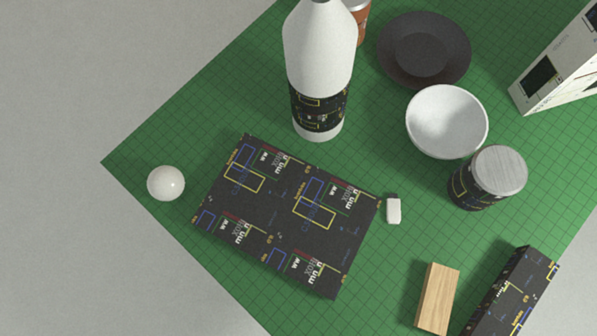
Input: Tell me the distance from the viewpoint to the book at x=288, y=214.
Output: 59.3 centimeters.
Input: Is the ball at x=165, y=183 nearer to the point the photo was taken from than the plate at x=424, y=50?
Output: Yep.
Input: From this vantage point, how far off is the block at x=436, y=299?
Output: 54.7 centimeters.
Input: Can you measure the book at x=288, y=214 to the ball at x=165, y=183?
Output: 19.2 centimeters.
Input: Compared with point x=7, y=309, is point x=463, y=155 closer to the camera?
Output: Yep.
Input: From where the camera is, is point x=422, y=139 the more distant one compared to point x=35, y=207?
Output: Nope.
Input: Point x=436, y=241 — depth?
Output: 59.5 centimeters.
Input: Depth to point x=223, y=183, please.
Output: 61.3 centimeters.
